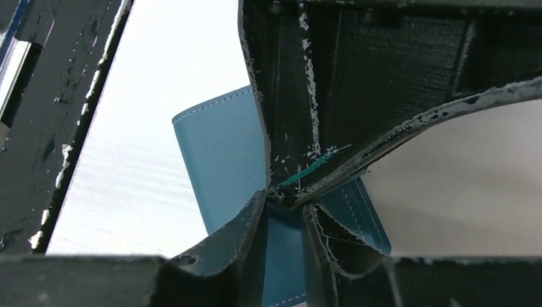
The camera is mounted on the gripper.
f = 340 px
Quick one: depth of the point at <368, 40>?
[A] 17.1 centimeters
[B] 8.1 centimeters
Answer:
[B]
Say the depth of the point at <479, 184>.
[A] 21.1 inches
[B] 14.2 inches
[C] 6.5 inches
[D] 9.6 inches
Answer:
[C]
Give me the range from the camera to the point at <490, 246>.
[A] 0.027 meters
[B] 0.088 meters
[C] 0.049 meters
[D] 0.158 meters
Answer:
[D]
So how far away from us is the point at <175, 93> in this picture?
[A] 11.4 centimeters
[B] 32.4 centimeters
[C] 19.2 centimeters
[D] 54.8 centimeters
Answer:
[C]
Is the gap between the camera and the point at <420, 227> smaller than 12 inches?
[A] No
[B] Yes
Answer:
[B]
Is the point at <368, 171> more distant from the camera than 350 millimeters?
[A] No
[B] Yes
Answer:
[A]
